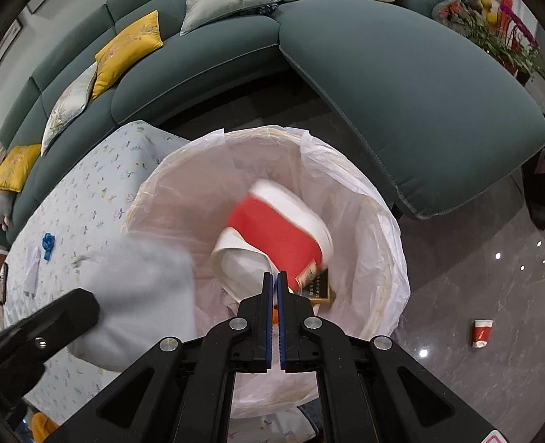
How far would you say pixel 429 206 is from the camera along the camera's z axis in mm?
291

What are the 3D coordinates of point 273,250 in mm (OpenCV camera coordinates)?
(0, 18, 139)

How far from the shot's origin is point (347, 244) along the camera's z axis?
0.21 m

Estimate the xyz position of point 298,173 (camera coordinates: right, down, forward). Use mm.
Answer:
(27, -50, 226)

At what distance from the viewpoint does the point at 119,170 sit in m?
0.28

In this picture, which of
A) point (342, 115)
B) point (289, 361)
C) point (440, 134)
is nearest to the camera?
point (289, 361)

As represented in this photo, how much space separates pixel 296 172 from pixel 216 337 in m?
0.19

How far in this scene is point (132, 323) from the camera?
0.596 ft

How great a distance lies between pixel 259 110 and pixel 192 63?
38.4 centimetres

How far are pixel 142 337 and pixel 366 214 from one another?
0.24 meters

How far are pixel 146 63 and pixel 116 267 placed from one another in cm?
84.7

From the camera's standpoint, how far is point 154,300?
20.6 cm

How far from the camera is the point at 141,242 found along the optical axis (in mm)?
208

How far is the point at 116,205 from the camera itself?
25.2 cm

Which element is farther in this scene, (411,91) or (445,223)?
(445,223)

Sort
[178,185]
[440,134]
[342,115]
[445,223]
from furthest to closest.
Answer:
[445,223] > [342,115] > [440,134] > [178,185]

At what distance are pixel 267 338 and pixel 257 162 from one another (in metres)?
0.20

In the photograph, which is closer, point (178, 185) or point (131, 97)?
point (178, 185)

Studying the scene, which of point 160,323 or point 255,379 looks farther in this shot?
point 160,323

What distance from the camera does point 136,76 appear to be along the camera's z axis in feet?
1.97

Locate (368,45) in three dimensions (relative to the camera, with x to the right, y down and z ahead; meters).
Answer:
(0.220, -0.412, 0.361)

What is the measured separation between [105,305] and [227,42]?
31.85 inches

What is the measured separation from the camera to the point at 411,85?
0.983 ft
